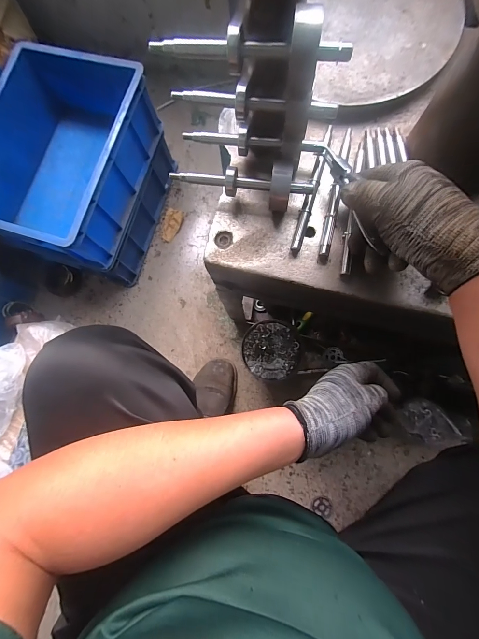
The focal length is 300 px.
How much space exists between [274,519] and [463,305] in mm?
295

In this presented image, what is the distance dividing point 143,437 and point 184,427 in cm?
3.7

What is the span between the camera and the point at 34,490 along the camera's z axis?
22.3 cm

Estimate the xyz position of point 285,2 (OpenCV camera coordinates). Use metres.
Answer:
(0.035, -0.245, 0.233)

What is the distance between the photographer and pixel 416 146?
343mm

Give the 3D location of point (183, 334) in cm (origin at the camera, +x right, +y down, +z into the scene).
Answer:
(-14.7, 3.9, 79.4)

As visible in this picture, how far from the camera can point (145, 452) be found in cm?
25.7

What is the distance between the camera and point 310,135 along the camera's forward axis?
0.378 meters

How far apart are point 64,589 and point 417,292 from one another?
52.8 centimetres

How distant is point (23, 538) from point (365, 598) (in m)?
0.287

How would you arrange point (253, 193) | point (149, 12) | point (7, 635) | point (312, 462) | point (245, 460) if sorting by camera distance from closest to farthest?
point (7, 635) < point (245, 460) < point (253, 193) < point (312, 462) < point (149, 12)

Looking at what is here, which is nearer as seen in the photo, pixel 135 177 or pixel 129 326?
pixel 135 177

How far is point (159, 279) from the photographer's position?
0.828 m

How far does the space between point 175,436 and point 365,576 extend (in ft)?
0.777

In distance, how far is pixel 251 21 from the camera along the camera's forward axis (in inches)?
9.67

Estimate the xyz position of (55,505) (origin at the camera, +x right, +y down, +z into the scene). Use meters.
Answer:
(-0.133, 0.134, 0.218)

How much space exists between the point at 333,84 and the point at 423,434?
677 mm

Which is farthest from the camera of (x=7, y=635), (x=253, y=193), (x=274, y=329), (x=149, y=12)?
(x=149, y=12)

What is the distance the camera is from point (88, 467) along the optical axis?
0.239m

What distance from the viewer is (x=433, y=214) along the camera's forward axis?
0.227 meters

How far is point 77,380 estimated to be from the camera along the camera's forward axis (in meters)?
0.286

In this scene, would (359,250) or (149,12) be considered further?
(149,12)

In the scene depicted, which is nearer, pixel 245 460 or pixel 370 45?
pixel 245 460
